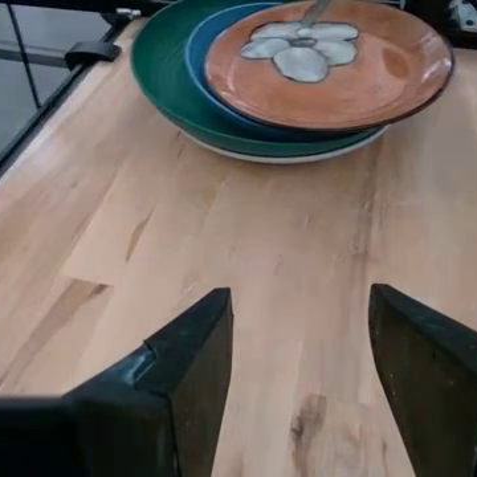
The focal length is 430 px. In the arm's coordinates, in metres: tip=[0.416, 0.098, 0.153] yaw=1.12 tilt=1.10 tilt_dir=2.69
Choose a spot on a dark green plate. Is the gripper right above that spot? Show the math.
Dark green plate: at (172, 93)
Where the gripper would land: (284, 473)
Gap right in the image ~ -0.090 m
Gap up in the image ~ 0.289 m
Image right, in the arm's axes = (cos(yaw), sin(yaw)) = (cos(1.12), sin(1.12)) = (0.436, 0.900)
Image up, in the arm's axes = (-sin(yaw), cos(yaw)) = (-0.900, 0.436)
Move = gap right * image right + gap up * image up = -0.090 * (0.436, 0.900) + 0.289 * (-0.900, 0.436) = (-0.299, 0.045) m
Target = tip + move = (0.416, 0.098) + (-0.299, 0.045) = (0.117, 0.143) m
Distance to move = sqrt((-0.299)**2 + 0.045**2) = 0.302 m
Lined up (within 0.02 m)? 0.302 >= 0.02, so no
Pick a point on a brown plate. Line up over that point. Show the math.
Brown plate: at (349, 73)
Where the gripper would land: (284, 473)
Gap right in the image ~ 0.062 m
Gap up in the image ~ 0.289 m
Image right, in the arm's axes = (cos(yaw), sin(yaw)) = (cos(1.12), sin(1.12)) = (0.436, 0.900)
Image up, in the arm's axes = (-sin(yaw), cos(yaw)) = (-0.900, 0.436)
Move = gap right * image right + gap up * image up = 0.062 * (0.436, 0.900) + 0.289 * (-0.900, 0.436) = (-0.233, 0.182) m
Target = tip + move = (0.416, 0.098) + (-0.233, 0.182) = (0.183, 0.280) m
Distance to move = sqrt((-0.233)**2 + 0.182**2) = 0.296 m
Already lined up (within 0.02 m)? 0.296 >= 0.02, so no
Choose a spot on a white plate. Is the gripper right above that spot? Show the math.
White plate: at (313, 158)
Where the gripper would land: (284, 473)
Gap right in the image ~ 0.030 m
Gap up in the image ~ 0.217 m
Image right, in the arm's axes = (cos(yaw), sin(yaw)) = (cos(1.12), sin(1.12)) = (0.436, 0.900)
Image up, in the arm's axes = (-sin(yaw), cos(yaw)) = (-0.900, 0.436)
Move = gap right * image right + gap up * image up = 0.030 * (0.436, 0.900) + 0.217 * (-0.900, 0.436) = (-0.182, 0.122) m
Target = tip + move = (0.416, 0.098) + (-0.182, 0.122) = (0.234, 0.220) m
Distance to move = sqrt((-0.182)**2 + 0.122**2) = 0.219 m
Lined up (within 0.02 m)? 0.219 >= 0.02, so no
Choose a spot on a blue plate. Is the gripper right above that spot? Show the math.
Blue plate: at (219, 21)
Where the gripper would land: (284, 473)
Gap right in the image ~ -0.052 m
Gap up in the image ~ 0.367 m
Image right, in the arm's axes = (cos(yaw), sin(yaw)) = (cos(1.12), sin(1.12)) = (0.436, 0.900)
Image up, in the arm's axes = (-sin(yaw), cos(yaw)) = (-0.900, 0.436)
Move = gap right * image right + gap up * image up = -0.052 * (0.436, 0.900) + 0.367 * (-0.900, 0.436) = (-0.353, 0.113) m
Target = tip + move = (0.416, 0.098) + (-0.353, 0.113) = (0.063, 0.211) m
Distance to move = sqrt((-0.353)**2 + 0.113**2) = 0.371 m
Lined up (within 0.02 m)? 0.371 >= 0.02, so no
